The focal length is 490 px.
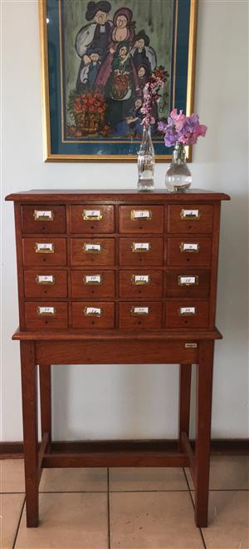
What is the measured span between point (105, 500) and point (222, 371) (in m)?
0.76

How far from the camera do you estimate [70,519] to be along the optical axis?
1.92 metres

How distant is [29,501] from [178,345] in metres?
0.82

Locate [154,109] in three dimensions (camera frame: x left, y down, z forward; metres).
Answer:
(-0.13, -0.68, 2.03)

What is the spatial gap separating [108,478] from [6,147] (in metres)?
1.50

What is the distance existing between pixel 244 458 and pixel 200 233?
1.27m

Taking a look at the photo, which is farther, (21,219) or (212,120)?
(212,120)

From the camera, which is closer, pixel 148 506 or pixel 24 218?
pixel 24 218

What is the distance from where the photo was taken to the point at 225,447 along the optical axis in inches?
93.0

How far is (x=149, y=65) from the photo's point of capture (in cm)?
199

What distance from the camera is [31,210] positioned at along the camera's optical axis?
162cm

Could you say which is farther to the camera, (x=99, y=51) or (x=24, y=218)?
(x=99, y=51)

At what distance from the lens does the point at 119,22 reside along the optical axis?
1.96 meters

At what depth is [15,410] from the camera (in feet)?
7.50

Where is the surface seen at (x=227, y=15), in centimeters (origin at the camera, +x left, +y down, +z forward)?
(-42, -105, 198)

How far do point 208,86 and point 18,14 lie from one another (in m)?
0.82

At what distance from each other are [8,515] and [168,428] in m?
0.81

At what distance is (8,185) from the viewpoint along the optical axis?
6.82 ft

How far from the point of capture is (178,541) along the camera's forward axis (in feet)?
5.95

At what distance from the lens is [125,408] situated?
231 cm

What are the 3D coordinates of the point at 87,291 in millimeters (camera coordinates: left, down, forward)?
(127, 58, 1680)
